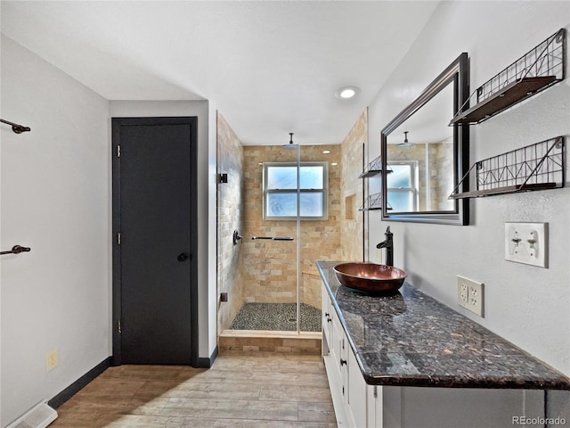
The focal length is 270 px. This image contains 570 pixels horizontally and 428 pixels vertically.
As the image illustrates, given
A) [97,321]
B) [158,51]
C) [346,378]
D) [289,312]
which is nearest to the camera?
[346,378]

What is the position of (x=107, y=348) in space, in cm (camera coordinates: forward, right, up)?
(235, -156, -118)

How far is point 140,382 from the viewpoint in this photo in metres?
2.12

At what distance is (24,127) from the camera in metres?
1.56

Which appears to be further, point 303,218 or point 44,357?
point 303,218

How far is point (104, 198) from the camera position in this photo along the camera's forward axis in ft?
7.66

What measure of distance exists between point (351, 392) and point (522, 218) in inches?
40.2

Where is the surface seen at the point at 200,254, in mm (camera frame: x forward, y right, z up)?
(2363, -744, -358)

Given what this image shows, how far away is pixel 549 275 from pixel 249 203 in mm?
3041

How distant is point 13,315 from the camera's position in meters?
1.56

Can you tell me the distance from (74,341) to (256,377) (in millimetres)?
1402

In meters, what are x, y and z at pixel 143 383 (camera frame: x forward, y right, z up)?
(2.11, -1.11, -1.34)

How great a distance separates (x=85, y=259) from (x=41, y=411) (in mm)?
982

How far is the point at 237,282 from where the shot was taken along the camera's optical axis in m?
3.18

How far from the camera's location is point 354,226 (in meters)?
2.96

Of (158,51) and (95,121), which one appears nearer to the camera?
(158,51)

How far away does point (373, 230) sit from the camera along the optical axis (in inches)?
90.6

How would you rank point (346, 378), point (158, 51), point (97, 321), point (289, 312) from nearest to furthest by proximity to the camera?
point (346, 378) → point (158, 51) → point (97, 321) → point (289, 312)

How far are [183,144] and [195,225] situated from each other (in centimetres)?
72

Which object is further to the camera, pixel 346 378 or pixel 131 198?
pixel 131 198

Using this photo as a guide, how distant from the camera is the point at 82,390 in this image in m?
2.02

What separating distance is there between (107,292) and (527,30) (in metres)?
3.04

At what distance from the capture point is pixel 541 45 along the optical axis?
0.75 m
